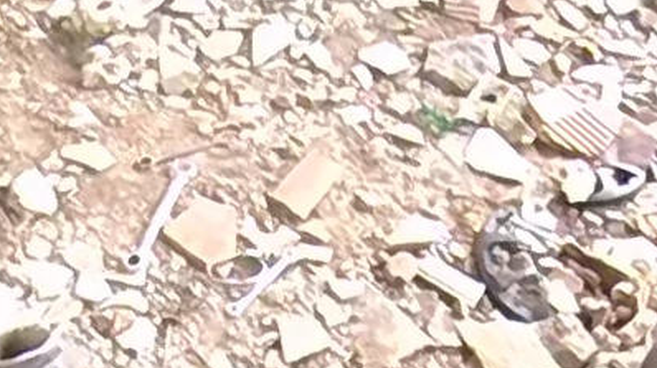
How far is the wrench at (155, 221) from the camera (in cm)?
109.4
